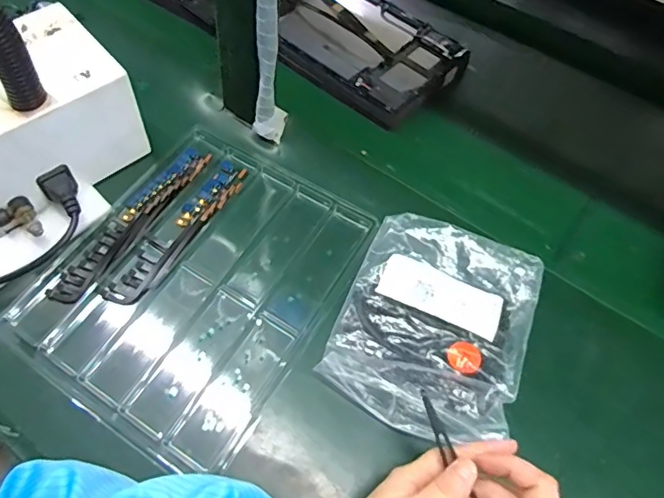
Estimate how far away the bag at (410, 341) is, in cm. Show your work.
Edge pixels: (475, 234), (401, 432)
True size ≈ 17.0 cm
Size in the image = √((475 − 401)² + (432 − 234)²) = 211 px
Focal length ≈ 500 px
Depth = focal length × true size / size in the image = 500 × 17.0 / 211 = 40.3 cm
